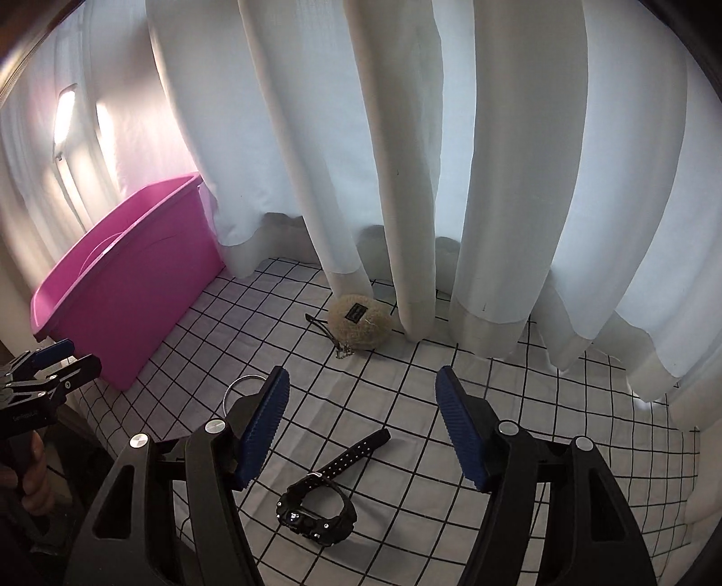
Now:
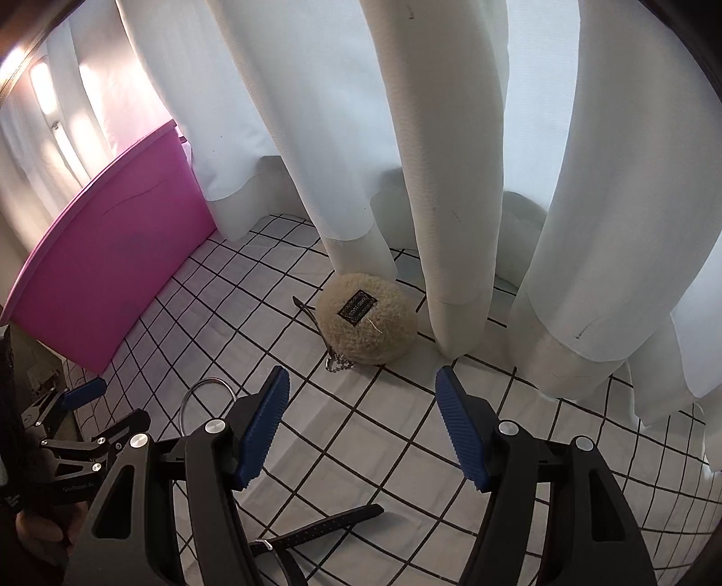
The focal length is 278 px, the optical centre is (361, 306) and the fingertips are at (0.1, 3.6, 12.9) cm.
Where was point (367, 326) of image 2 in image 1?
[364, 322]
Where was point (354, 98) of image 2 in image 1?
[345, 178]
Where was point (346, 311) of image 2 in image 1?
[350, 315]
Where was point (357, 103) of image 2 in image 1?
[347, 182]
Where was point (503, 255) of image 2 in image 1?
[441, 277]
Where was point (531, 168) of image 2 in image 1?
[454, 221]
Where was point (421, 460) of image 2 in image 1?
[407, 403]
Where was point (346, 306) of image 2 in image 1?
[349, 312]
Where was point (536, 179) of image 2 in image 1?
[457, 227]
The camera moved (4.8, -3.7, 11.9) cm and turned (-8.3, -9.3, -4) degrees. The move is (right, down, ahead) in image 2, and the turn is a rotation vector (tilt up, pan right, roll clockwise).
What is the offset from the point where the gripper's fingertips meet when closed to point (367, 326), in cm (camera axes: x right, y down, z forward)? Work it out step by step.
Same point in image 1: (364, 322)
Lens distortion: small
With the camera's turn undone = (364, 322) rotated by (8.3, 9.3, 4) degrees = (410, 283)
Disparity in x = 410 - 367 = 43 px
Pixels from centre = 410 - 361 = 49 px
Depth = (focal length * move right - pixels from centre * move ahead) / disparity = (278 * 4.8 - 49 * 11.9) / 43 = (1334.4 - 583.1) / 43 = 751.3 / 43 = 17.5 cm
Right of the camera = (x - centre x) * depth / focal length = (367 - 361) * 17.5 / 278 = 0.4 cm
Down from the camera = (y - centre y) * depth / focal length = (326 - 306) * 17.5 / 278 = 1.3 cm
Offset = (right, down, depth) - fingertips = (0.4, 1.3, 17.5) - (0.1, 3.6, 12.9) = (0.3, -2.3, 4.6) cm
Between the fingers? no
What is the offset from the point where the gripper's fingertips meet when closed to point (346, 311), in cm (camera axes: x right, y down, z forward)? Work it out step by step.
Same point in image 1: (350, 315)
Lens distortion: small
With the camera's turn undone = (350, 315) rotated by (8.3, 9.3, 4) degrees = (396, 275)
Disparity in x = 396 - 346 = 50 px
Pixels from centre = 396 - 361 = 35 px
Depth = (focal length * move right - pixels from centre * move ahead) / disparity = (278 * 4.8 - 35 * 11.9) / 50 = (1334.4 - 416.5) / 50 = 917.9 / 50 = 18.4 cm
Right of the camera = (x - centre x) * depth / focal length = (346 - 361) * 18.4 / 278 = -1.0 cm
Down from the camera = (y - centre y) * depth / focal length = (311 - 306) * 18.4 / 278 = 0.3 cm
Offset = (right, down, depth) - fingertips = (-1.0, 0.3, 18.4) - (0.1, 3.6, 12.9) = (-1.1, -3.3, 5.5) cm
Between the fingers? no
